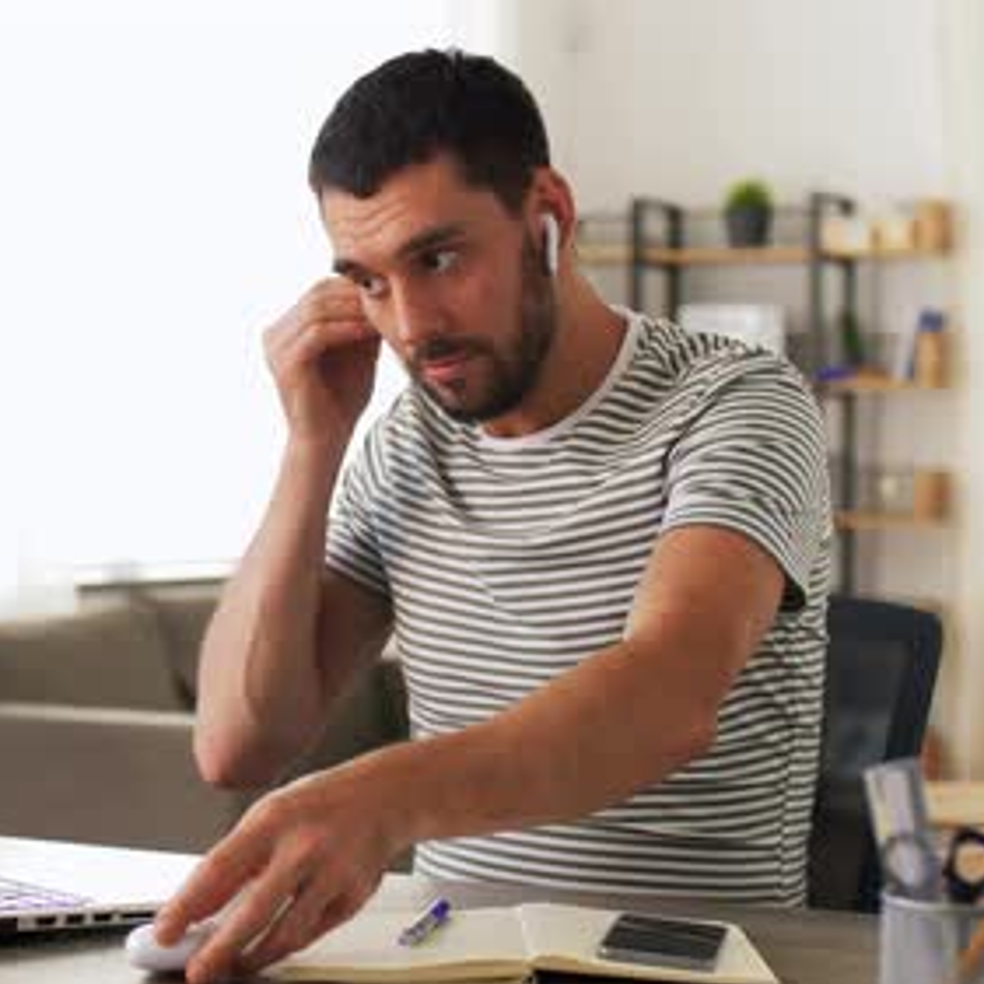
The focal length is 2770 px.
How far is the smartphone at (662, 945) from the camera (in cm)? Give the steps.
Edge pixels: (601, 937), (723, 949)
Physical size parallel to the image plane ≈ 7.2 cm
Apparent size = √((723 - 601)² + (949 - 937)²) = 123 px
Distance = focal length × physical size / apparent size = 2770 × 7.2 / 123 = 162.1 cm
